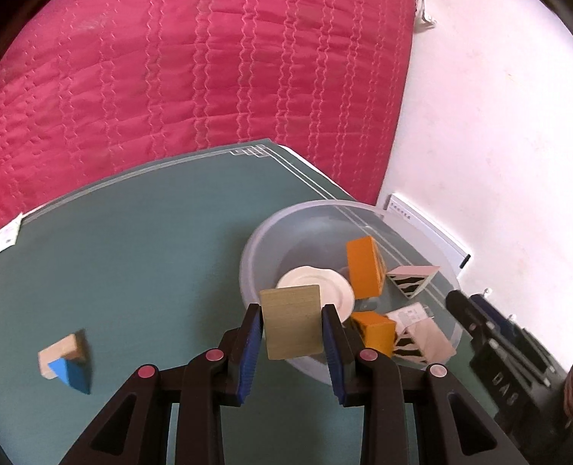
**Please tell me whether the spot at pixel (389, 150) or the spot at pixel (157, 257) is farther from the camera.**
The spot at pixel (389, 150)

**If you stretched a string from the spot at pixel (247, 150) straight to the spot at pixel (157, 257), how long would it be?**
0.323 metres

**How far does the camera sit from the spot at pixel (249, 203)?**
0.330 metres

